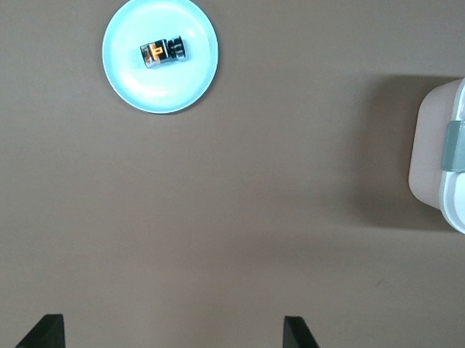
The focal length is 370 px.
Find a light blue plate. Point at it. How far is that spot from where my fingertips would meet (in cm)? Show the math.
Where the fingertips would meet: pixel (174, 336), depth ≈ 16.4 cm
Light blue plate: pixel (154, 16), depth ≈ 59.3 cm
Forward = object depth - fingertip depth = 59.3 - 16.4 = 42.9 cm
Right of the fingertips ≈ -5.8 cm
Down from the fingertips ≈ -35.0 cm
Total distance = sqrt(forward^2 + right^2 + down^2) = sqrt(42.9^2 + (-5.8)^2 + (-35.0)^2) = 55.7 cm
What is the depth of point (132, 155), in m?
0.64
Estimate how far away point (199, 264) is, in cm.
66.8
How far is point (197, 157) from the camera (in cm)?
63.6
